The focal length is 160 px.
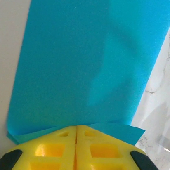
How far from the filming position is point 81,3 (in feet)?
0.216

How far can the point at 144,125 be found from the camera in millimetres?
161

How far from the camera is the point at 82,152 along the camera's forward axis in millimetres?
62

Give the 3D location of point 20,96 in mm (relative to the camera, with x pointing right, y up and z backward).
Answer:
(-25, -4, -62)

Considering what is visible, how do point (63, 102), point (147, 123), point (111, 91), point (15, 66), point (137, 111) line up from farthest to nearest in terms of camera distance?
point (147, 123) > point (137, 111) > point (111, 91) > point (63, 102) > point (15, 66)

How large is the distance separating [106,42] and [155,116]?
0.396 ft

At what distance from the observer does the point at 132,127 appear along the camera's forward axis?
13.1 cm

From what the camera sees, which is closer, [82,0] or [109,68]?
[82,0]

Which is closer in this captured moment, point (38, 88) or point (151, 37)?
point (38, 88)

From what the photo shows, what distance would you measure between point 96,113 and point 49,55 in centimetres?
5.0

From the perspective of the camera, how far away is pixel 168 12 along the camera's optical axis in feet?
0.382

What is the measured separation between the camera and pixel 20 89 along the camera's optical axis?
0.061 meters

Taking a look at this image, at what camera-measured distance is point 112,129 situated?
11.4 cm

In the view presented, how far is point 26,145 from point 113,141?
0.121 feet

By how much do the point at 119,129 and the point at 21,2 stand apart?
0.102 metres

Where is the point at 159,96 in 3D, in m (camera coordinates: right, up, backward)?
(0.072, -0.011, -0.161)

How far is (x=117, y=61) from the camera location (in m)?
0.095

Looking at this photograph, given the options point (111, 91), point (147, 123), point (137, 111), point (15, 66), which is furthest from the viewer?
point (147, 123)

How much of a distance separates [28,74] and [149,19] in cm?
8.4

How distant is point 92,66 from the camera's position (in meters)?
0.083

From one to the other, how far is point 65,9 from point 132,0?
4.3 centimetres

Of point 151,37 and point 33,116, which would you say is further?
point 151,37

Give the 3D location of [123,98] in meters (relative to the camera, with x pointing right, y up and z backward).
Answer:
(0.026, -0.010, -0.114)
